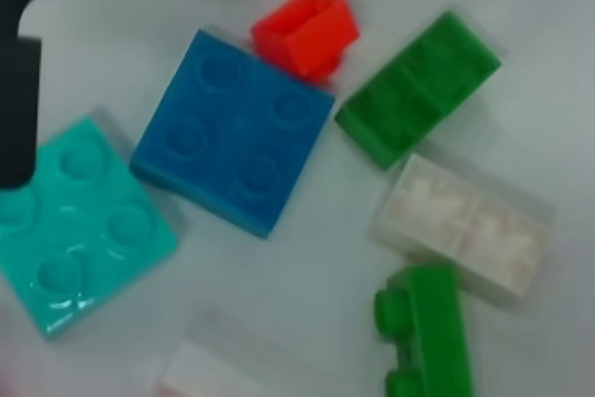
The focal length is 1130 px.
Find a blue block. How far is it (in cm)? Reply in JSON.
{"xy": [229, 139], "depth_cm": 22.2}
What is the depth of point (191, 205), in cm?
22.6
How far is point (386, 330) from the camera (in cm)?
21.9
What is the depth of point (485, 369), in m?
0.23
